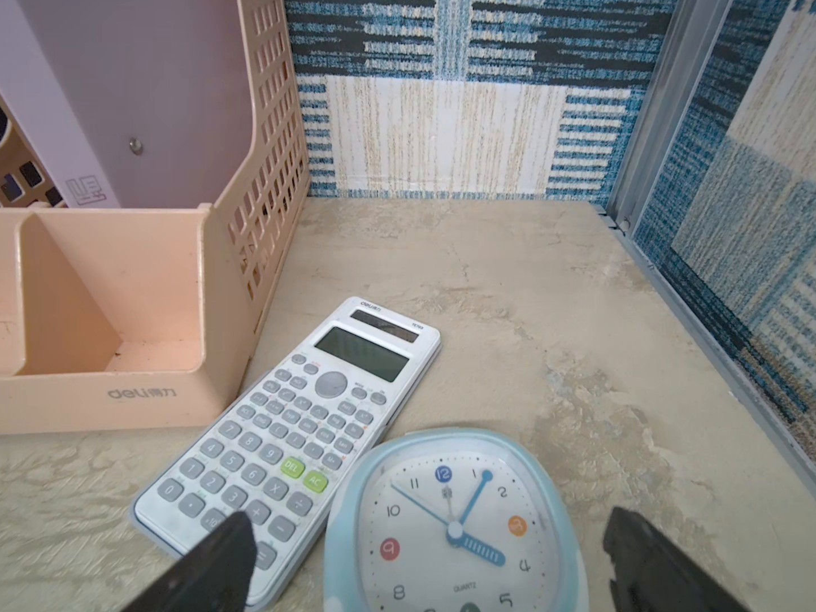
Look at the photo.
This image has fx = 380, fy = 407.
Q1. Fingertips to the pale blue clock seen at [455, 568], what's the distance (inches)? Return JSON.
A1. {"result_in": 2.6}

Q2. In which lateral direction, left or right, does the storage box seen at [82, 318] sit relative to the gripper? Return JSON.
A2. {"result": "left"}

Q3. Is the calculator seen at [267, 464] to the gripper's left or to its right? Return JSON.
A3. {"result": "left"}

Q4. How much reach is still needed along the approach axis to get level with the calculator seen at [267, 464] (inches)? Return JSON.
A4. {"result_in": 3.1}

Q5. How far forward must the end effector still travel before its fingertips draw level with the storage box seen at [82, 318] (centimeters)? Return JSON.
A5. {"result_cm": 13.4}

